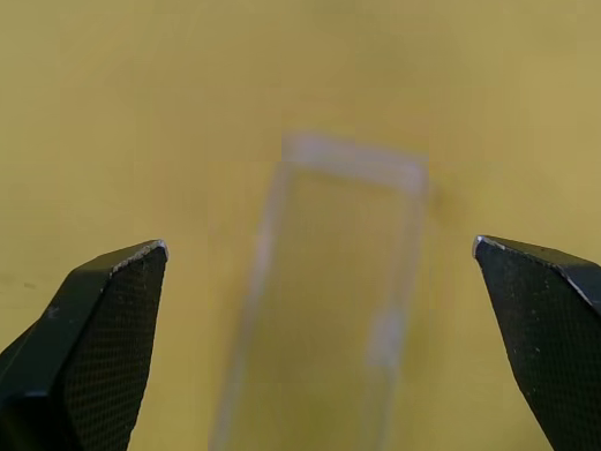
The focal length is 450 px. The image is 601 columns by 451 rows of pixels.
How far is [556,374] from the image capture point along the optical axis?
7.6cm

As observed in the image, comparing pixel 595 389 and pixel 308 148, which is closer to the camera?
pixel 595 389

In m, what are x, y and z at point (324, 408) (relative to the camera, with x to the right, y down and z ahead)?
(0.006, 0.043, 0.108)

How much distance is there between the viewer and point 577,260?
7.8 cm

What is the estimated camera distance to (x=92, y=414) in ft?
0.209

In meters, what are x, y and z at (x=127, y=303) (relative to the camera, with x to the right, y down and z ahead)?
(-0.030, 0.014, 0.078)

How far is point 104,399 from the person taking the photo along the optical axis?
0.221ft

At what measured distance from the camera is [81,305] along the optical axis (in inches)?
2.58

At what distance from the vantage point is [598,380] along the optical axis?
6.6 centimetres

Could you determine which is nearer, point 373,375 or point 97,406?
point 97,406

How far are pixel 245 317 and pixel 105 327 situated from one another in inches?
2.05

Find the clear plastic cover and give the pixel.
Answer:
[328, 309]

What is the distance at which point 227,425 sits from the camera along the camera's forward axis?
0.341 feet

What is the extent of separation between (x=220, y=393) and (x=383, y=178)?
71 millimetres

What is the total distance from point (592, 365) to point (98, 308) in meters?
0.072

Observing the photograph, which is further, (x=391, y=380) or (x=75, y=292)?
(x=391, y=380)

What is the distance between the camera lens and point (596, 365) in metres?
0.066

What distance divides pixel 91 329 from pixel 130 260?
0.019m
